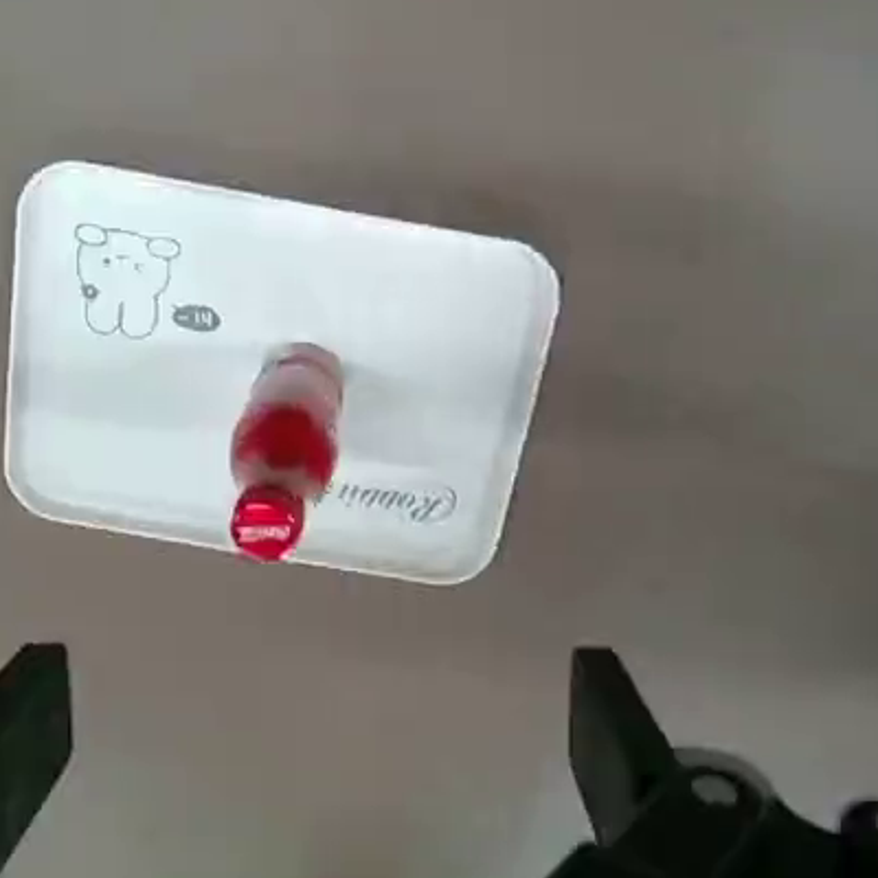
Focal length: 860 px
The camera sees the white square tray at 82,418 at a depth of 51.9 cm.
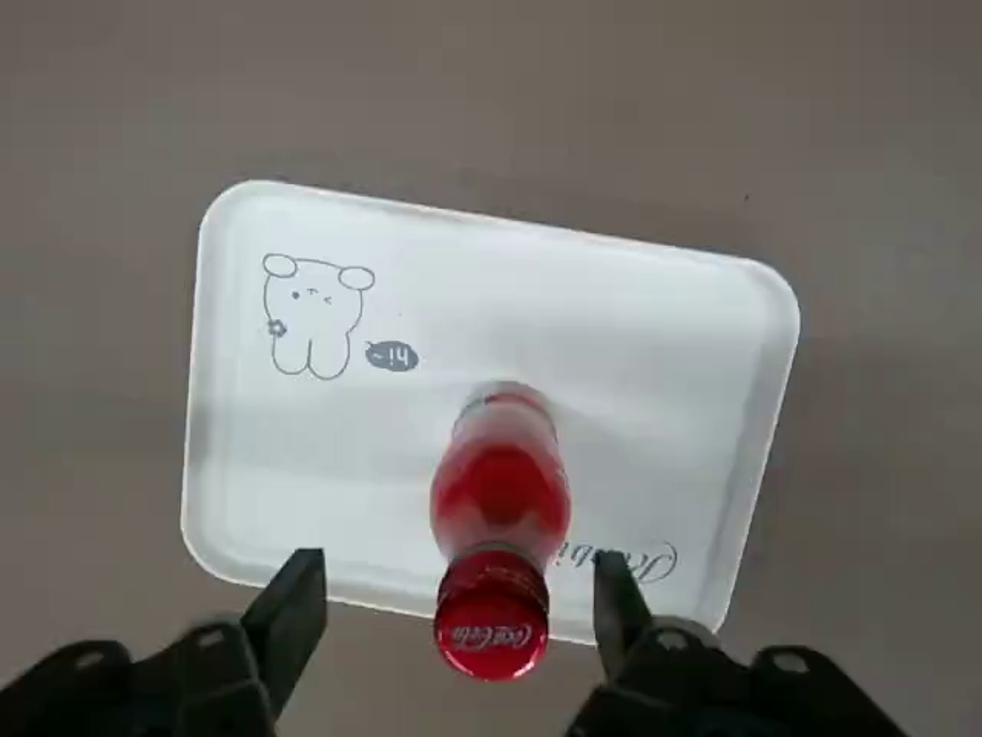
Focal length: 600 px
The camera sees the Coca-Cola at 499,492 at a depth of 19.0 cm.
